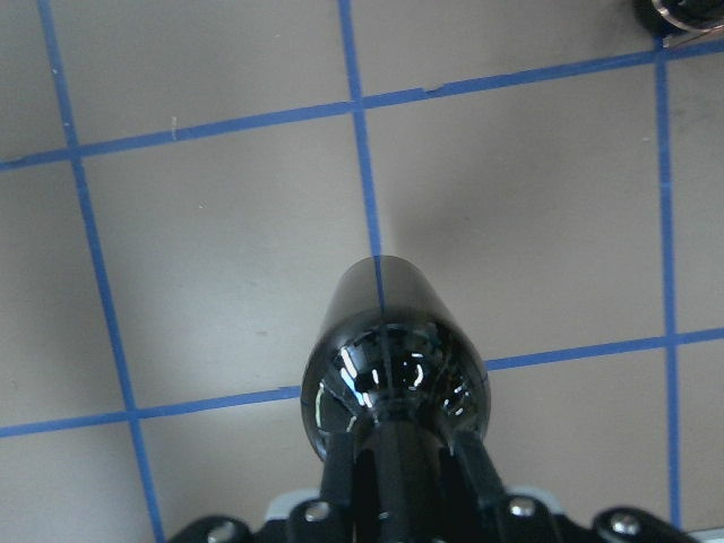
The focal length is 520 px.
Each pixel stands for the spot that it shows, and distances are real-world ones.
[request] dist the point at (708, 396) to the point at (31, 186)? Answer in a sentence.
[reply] They're about 619 mm apart.
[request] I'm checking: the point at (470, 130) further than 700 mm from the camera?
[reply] No
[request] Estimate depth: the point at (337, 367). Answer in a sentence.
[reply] It's 199 mm away.
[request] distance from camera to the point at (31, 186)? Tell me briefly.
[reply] Looks like 443 mm.
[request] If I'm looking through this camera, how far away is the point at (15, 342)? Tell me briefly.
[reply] 467 mm, roughly.
